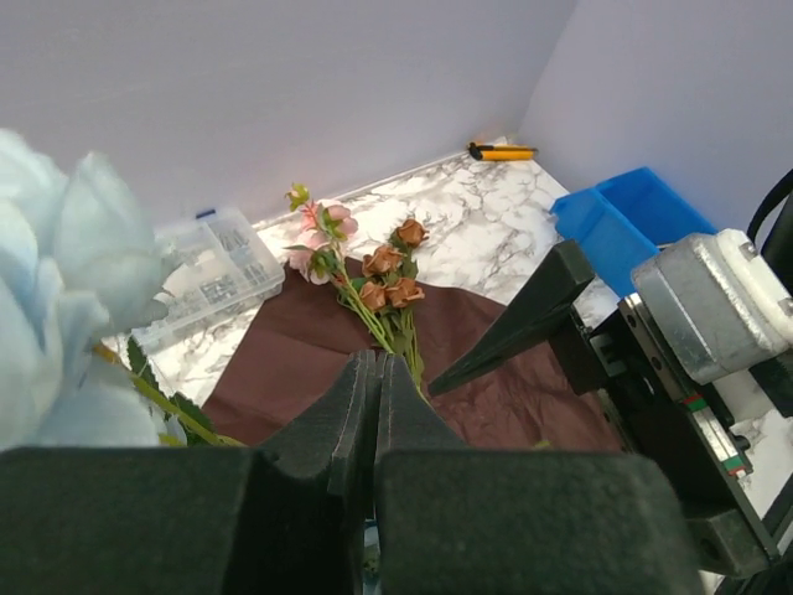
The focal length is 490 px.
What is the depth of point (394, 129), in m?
0.754
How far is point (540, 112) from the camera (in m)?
0.936
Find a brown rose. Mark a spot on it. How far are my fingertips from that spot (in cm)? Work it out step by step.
Where the fingertips would meet: pixel (378, 365), depth ≈ 14.9 cm
Brown rose: pixel (403, 291), depth ≈ 62.4 cm
Ahead = object depth - fingertip depth = 62.4 - 14.9 = 47.5 cm
Right of the fingertips ≈ 1.0 cm
Down from the fingertips ≈ -3.4 cm
Distance = √(ahead² + right² + down²) = √(47.5² + 1.0² + (-3.4)²) = 47.6 cm
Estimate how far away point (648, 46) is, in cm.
73.9
